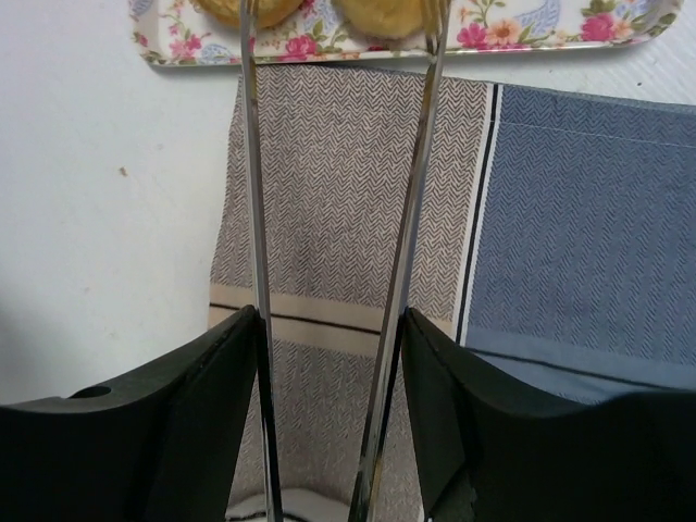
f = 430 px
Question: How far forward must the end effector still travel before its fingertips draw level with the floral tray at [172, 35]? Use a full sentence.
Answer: The forward distance from the fingertips along the tool axis to the floral tray is 7.6 inches.

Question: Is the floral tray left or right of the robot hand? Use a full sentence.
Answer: Compared with the jaws, the floral tray is off to the left.

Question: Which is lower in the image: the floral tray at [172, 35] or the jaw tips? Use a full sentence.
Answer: The jaw tips are lower in the image.

